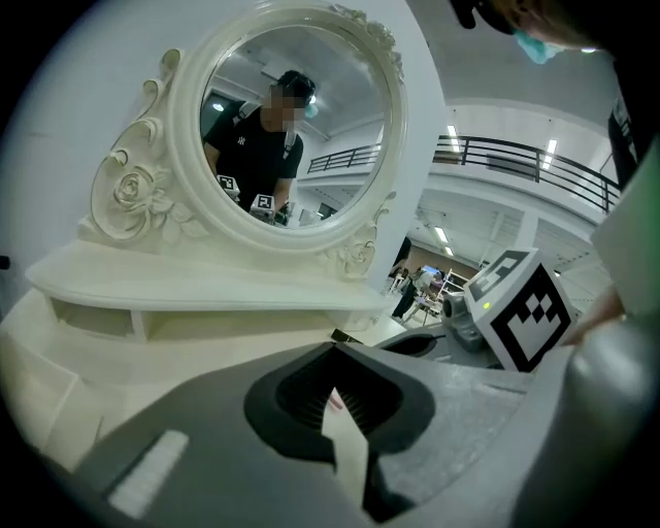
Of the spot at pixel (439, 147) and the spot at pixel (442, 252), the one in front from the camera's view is the spot at pixel (439, 147).
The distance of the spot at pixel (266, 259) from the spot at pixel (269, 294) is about 3.6 in.
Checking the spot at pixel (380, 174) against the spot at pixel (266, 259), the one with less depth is the spot at pixel (266, 259).
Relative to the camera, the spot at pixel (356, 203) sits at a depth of 15.7 in.
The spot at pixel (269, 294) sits 9.2 in from the camera.
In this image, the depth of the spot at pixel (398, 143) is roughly 14.6 in.
